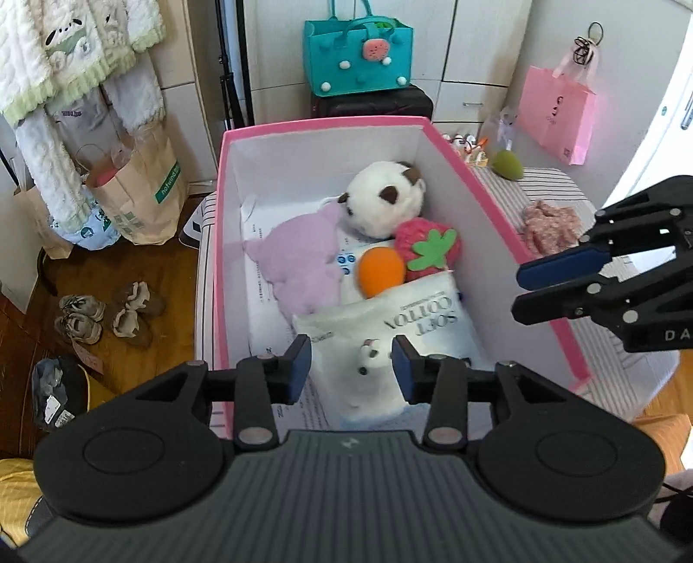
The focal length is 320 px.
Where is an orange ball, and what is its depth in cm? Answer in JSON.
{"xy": [381, 270], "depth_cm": 26.0}
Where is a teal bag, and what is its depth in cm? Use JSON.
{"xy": [359, 55], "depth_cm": 72.1}
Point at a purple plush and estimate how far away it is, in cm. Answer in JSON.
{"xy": [297, 255], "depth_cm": 27.3}
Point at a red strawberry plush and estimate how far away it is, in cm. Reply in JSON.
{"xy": [429, 247], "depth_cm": 27.3}
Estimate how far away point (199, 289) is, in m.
0.29
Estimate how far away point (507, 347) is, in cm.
23.1
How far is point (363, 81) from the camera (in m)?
0.79
